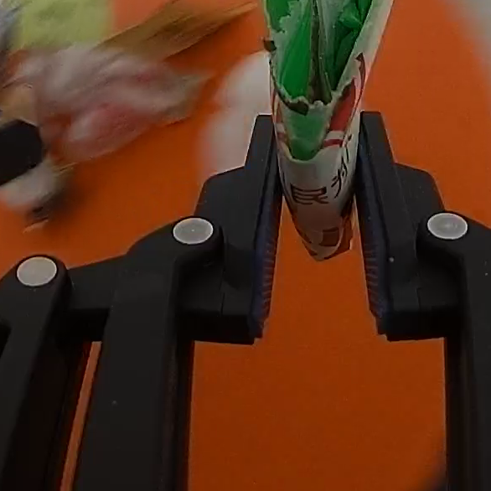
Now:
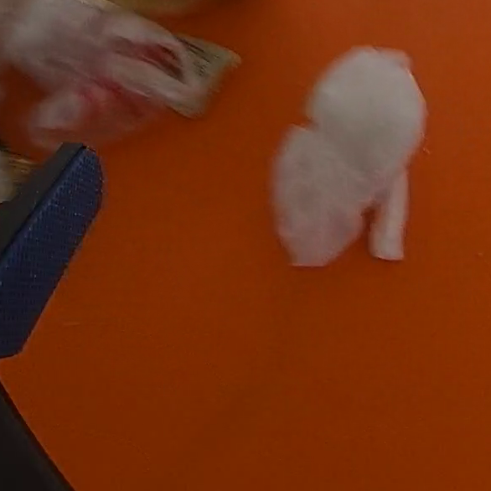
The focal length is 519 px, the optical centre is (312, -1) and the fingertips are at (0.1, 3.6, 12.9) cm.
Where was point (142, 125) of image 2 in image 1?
[141, 131]
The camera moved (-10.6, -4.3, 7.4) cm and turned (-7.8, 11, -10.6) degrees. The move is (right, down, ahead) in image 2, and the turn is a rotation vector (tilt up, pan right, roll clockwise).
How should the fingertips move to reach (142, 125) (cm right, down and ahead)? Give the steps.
Match in image 1: (141, 131)
Lens distortion: large, but it has little effect on this depth
With the camera's turn undone = (141, 131) rotated by (7.8, -11, 10.6) degrees = (10, 21)
Disparity in x = 10 − 142 = -132 px
Pixels from centre = 10 − 312 = -302 px
Depth = (focal length × move right − pixels from centre × move ahead) / disparity = (519 × (-10.6) − (-302) × 7.4) / (-132) = (-5501.4 − (-2234.8)) / (-132) = -3266.6 / (-132) = 24.7 cm
Right of the camera ≈ -8.6 cm
Down from the camera ≈ 6.4 cm
Offset = (right, down, depth) − fingertips = (-8.6, 6.4, 24.7) − (0.1, 3.6, 12.9) = (-8.7, 2.8, 11.8) cm
Between the fingers? no
